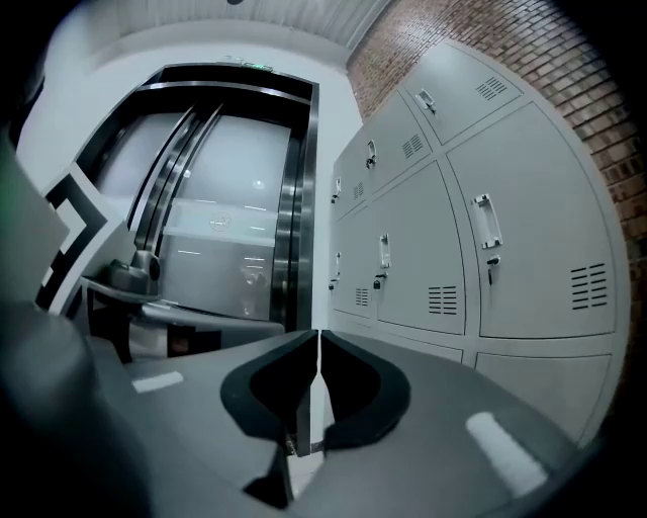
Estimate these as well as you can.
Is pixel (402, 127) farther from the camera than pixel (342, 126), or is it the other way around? pixel (342, 126)
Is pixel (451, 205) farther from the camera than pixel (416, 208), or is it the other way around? pixel (416, 208)
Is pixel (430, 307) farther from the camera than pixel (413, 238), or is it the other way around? pixel (413, 238)
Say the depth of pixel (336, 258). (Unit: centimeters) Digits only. 74.6
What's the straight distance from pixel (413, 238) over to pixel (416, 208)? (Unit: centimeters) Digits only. 8.1
